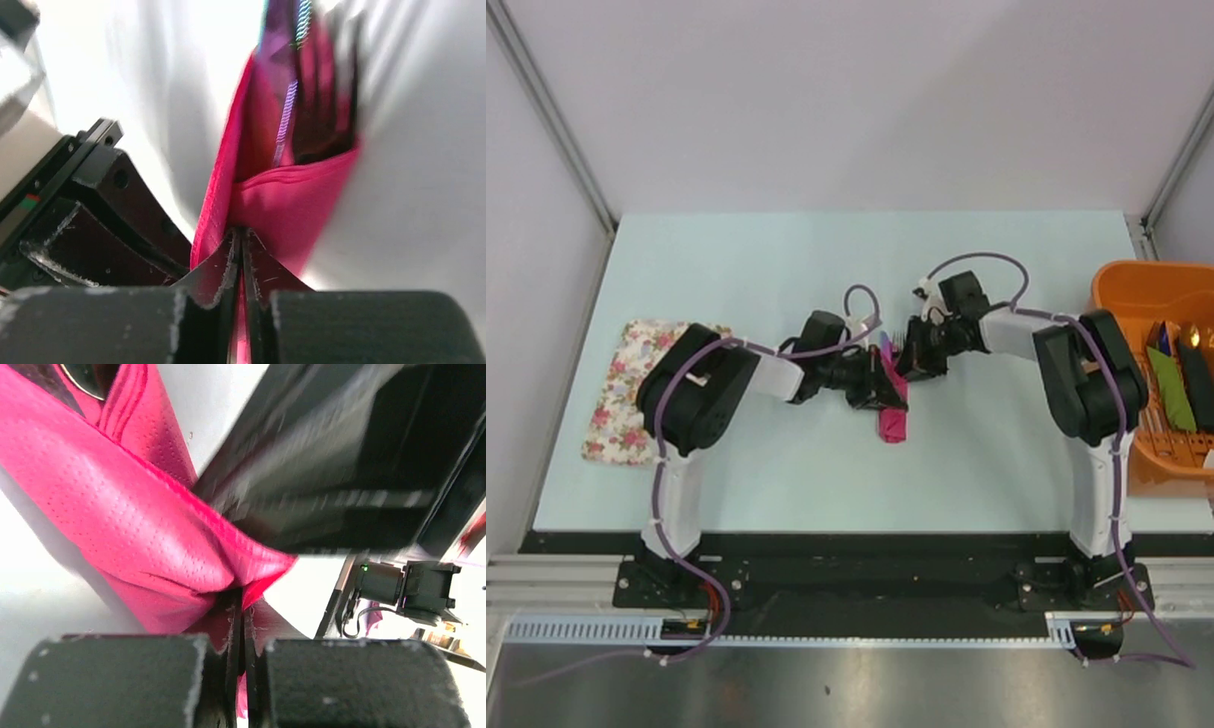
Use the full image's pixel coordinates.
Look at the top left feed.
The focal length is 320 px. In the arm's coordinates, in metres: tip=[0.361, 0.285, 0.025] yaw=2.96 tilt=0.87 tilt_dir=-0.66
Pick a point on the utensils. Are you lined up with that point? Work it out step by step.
Utensils: pixel (287, 112)
Going straight down, the gripper lands at: (252, 226)
Gap right in the image ≈ 0.023 m
Gap up in the image ≈ 0.061 m
Image right, in the arm's axes = (cos(yaw), sin(yaw)) = (cos(2.96), sin(2.96)) = (-0.984, 0.181)
Image up, in the arm's axes = (-sin(yaw), cos(yaw)) = (-0.181, -0.984)
Move = gap right · image right + gap up · image up = 0.023 · (-0.984, 0.181) + 0.061 · (-0.181, -0.984) = (-0.034, -0.056) m
Goal = tip + move = (0.361, 0.285) + (-0.034, -0.056) = (0.327, 0.229) m
Distance to move = √((-0.034)² + (-0.056)²) = 0.066 m
Lined up (within 0.02 m)? 0.066 ≥ 0.02, so no
